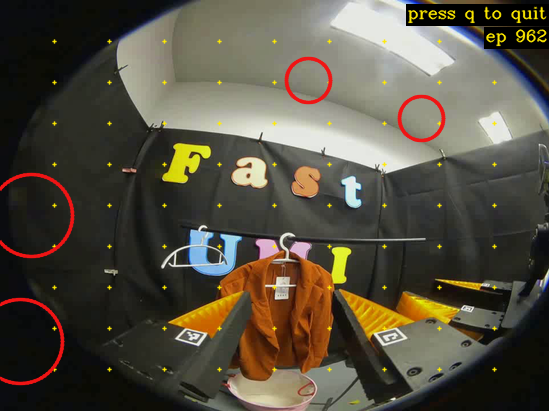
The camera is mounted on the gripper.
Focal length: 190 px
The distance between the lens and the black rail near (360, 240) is 0.46 m.
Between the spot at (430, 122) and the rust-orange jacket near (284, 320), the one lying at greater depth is the spot at (430, 122).
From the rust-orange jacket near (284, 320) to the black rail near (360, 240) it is 0.40 m.
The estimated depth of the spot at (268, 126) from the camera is 1.87 m.
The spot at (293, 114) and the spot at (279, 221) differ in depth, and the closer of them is the spot at (279, 221).
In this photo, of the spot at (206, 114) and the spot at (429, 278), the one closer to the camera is the spot at (429, 278).
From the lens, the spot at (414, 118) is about 1.85 m away.
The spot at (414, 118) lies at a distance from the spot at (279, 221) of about 2.71 m.
